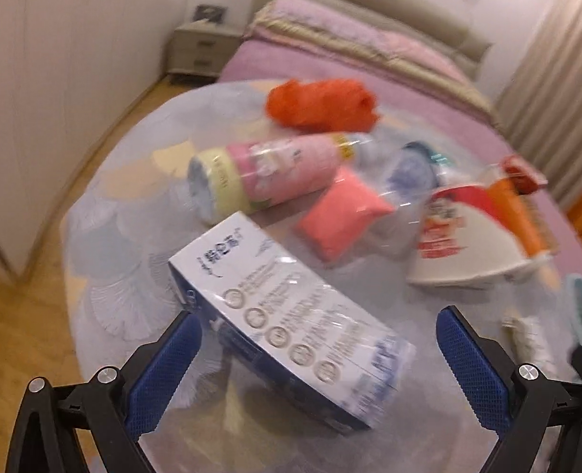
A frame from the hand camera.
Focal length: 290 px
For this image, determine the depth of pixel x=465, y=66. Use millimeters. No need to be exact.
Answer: 1819
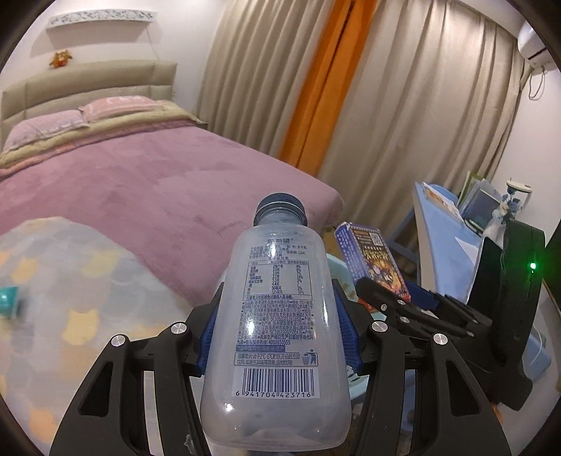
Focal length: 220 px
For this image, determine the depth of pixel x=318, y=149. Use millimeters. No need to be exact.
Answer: 1720
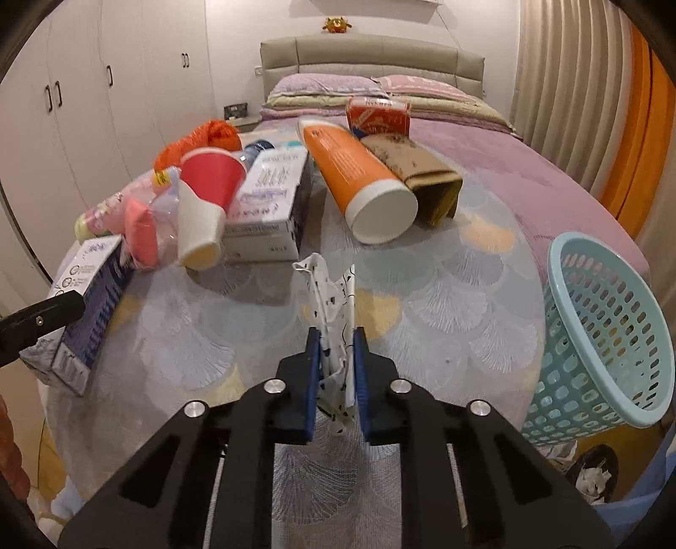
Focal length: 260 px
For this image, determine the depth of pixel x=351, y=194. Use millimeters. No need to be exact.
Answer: 168
